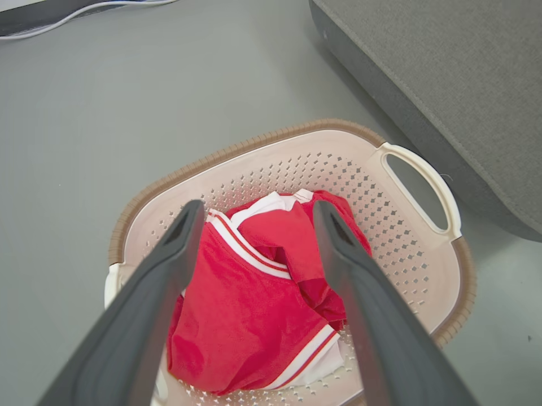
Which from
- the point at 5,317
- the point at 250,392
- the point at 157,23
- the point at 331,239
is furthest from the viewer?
the point at 157,23

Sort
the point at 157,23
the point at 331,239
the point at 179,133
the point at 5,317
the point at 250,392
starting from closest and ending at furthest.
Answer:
the point at 331,239, the point at 250,392, the point at 5,317, the point at 179,133, the point at 157,23

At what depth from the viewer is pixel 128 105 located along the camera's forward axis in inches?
16.76

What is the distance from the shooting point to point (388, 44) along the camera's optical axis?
0.359 metres

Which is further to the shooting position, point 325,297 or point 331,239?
point 325,297

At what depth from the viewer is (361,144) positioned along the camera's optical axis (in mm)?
304

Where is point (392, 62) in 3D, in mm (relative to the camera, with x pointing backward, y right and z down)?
(-367, 161, -186)

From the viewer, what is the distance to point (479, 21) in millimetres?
268

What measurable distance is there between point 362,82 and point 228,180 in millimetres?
298

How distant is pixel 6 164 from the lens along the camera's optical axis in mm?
356

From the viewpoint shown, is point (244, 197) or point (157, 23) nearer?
point (244, 197)

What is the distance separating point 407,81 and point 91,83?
1.592 feet

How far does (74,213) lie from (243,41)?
42.8cm

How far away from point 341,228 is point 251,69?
482 mm

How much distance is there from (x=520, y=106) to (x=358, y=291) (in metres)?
0.320

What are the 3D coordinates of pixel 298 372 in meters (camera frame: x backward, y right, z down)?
(-0.253, 0.025, 0.154)

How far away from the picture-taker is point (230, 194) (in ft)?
1.024

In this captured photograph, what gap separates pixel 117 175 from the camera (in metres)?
0.380

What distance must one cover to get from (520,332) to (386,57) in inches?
16.61

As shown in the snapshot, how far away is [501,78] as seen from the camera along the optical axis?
274 mm

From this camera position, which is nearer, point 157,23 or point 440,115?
point 440,115

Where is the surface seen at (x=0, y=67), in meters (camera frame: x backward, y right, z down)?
(-0.409, -0.463, -0.233)

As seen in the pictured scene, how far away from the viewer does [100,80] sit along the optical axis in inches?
17.08
